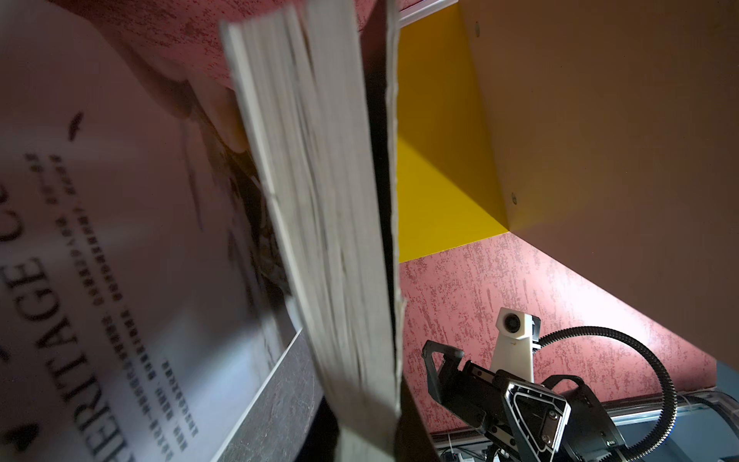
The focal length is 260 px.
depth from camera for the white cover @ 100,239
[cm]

~8.7 cm

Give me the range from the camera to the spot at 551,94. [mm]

~135 mm

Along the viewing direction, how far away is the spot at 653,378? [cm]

~68.4 cm

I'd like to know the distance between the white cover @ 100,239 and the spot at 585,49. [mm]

~193 mm

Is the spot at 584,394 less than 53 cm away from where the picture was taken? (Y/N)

Y

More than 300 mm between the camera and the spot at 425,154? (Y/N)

N

